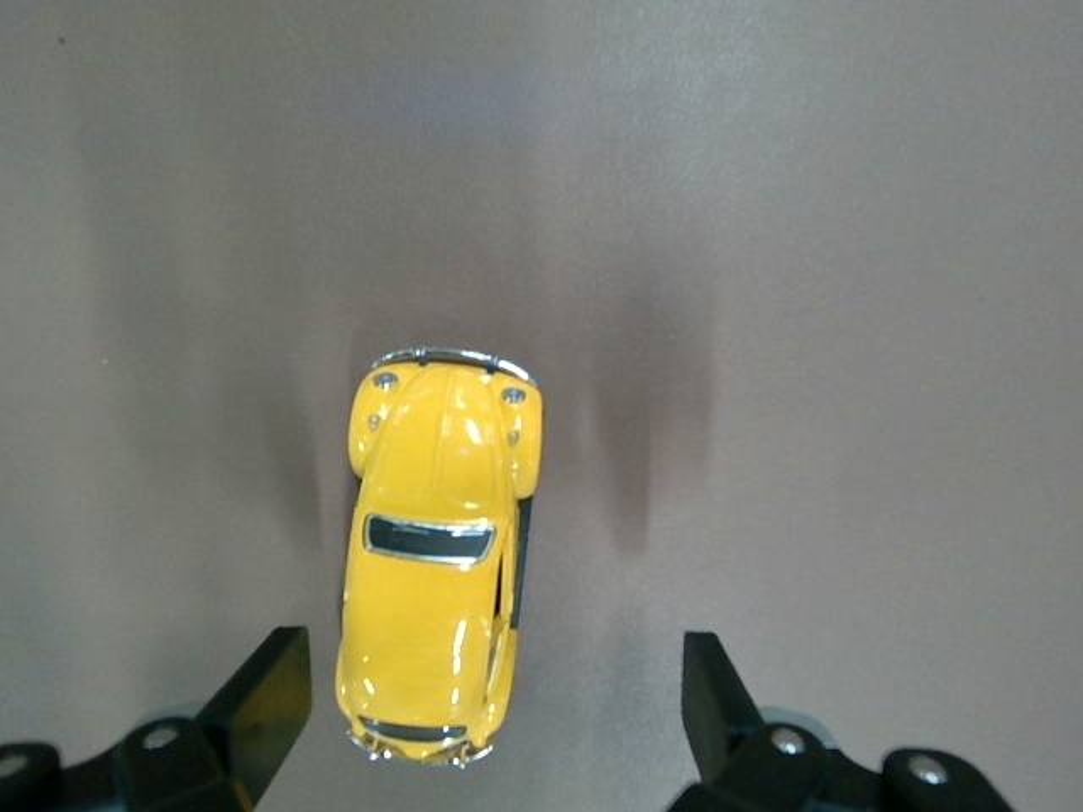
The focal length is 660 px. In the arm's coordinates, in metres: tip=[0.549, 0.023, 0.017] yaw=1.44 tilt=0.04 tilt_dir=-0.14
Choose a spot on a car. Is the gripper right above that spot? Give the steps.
Car: at (437, 574)
Going straight down, the gripper lands at: (502, 646)
Error right in the picture ≈ -0.013 m
Error up in the picture ≈ 0.025 m
Picture right, in the arm's axes = (cos(yaw), sin(yaw)) = (cos(1.44), sin(1.44)) = (0.130, 0.991)
Picture up, in the arm's axes = (-sin(yaw), cos(yaw)) = (-0.991, 0.130)
Move = error right × picture right + error up × picture up = -0.013 × (0.130, 0.991) + 0.025 × (-0.991, 0.130) = (-0.026, -0.010) m
Goal = tip + move = (0.549, 0.023) + (-0.026, -0.010) = (0.523, 0.013) m
Distance to move = √((-0.026)² + (-0.010)²) = 0.028 m
Lined up (within 0.02 m)? 0.028 ≥ 0.02, so no
